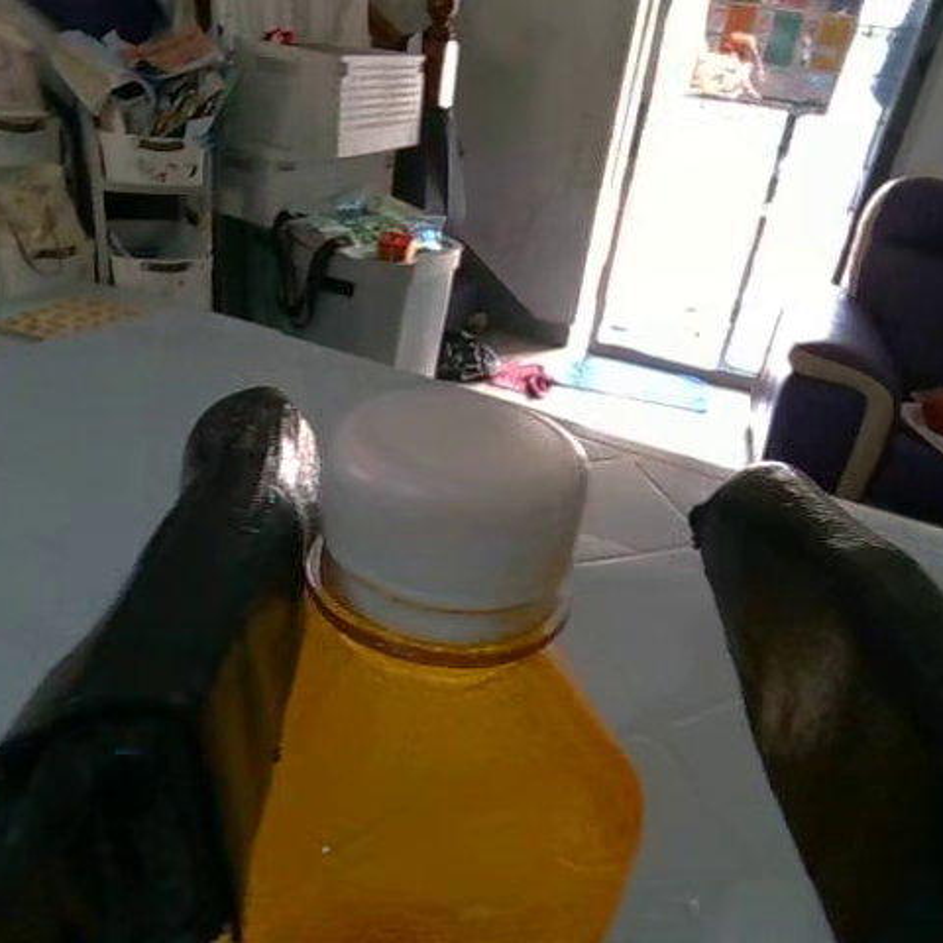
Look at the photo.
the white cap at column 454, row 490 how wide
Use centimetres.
3 cm
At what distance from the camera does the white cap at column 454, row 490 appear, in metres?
0.07 m
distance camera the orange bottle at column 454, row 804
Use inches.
4 in
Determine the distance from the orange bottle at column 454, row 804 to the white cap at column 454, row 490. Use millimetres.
42 mm
